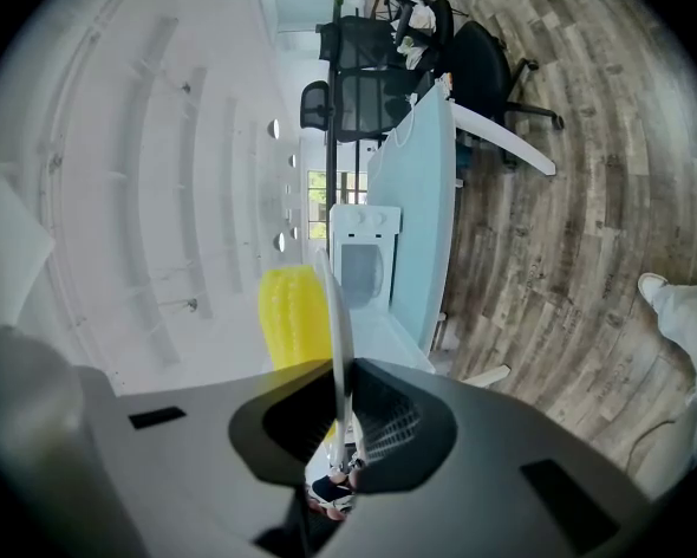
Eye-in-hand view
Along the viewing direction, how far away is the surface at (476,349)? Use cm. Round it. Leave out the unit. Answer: 109
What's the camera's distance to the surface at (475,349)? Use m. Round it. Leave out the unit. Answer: 1.10
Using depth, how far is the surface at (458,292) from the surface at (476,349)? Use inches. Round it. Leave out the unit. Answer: 18
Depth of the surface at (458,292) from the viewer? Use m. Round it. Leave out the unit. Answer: 1.30
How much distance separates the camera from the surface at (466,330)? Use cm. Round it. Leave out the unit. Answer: 121
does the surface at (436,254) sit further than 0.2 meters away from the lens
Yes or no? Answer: Yes
